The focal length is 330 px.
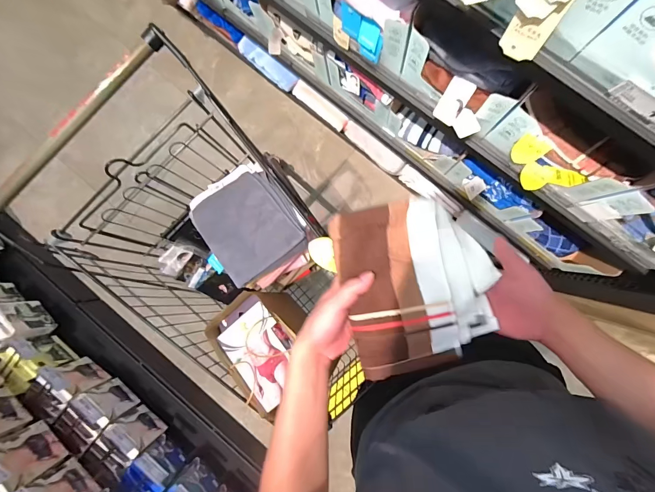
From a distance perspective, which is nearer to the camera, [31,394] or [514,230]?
[514,230]

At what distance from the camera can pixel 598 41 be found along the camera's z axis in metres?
0.324

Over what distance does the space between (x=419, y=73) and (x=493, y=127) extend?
0.525ft

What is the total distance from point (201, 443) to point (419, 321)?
124.6cm

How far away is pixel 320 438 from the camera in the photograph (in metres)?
0.398

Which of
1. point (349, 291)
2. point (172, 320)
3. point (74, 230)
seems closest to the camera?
point (349, 291)

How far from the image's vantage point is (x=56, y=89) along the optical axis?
153.6cm

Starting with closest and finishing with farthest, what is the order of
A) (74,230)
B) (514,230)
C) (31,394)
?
(74,230)
(514,230)
(31,394)

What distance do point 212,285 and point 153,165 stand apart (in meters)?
0.372

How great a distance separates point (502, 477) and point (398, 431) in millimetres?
174

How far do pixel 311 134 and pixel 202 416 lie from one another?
1253mm

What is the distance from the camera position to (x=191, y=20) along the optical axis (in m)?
1.325

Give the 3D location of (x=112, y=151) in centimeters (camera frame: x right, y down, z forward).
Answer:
(-94.5, -41.3, 144.2)

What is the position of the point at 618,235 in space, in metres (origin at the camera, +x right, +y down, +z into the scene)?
(0.513, -0.018, 0.580)

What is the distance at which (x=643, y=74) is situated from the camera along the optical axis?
32.0 centimetres

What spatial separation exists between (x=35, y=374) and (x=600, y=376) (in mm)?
1481

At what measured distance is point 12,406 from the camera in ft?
3.119

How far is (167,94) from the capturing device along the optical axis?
1.435 metres

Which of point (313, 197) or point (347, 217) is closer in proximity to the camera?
point (347, 217)

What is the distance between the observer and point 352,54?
66.7 centimetres

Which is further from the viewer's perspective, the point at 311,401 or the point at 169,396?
the point at 169,396

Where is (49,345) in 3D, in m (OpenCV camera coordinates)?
(-0.998, 0.355, 1.179)

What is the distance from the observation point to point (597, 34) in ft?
1.046
